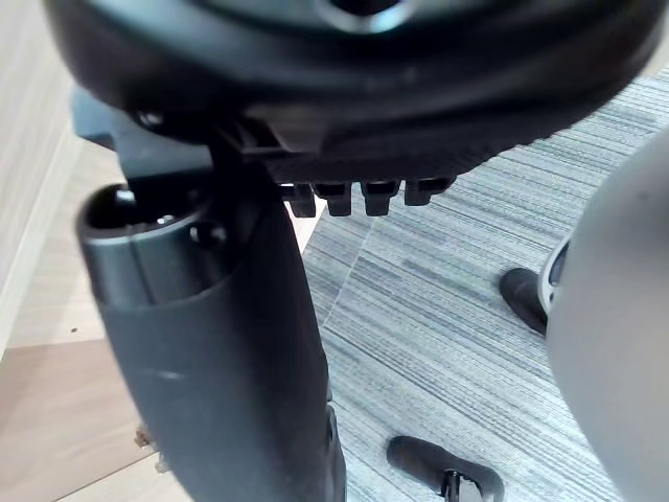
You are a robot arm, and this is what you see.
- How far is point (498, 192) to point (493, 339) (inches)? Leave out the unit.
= 10.5
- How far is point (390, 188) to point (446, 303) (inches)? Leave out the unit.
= 20.9
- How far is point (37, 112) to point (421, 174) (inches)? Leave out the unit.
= 15.2
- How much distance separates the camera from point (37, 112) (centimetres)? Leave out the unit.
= 28.8
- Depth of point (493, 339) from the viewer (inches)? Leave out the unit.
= 21.9
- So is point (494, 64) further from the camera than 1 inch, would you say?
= Yep.
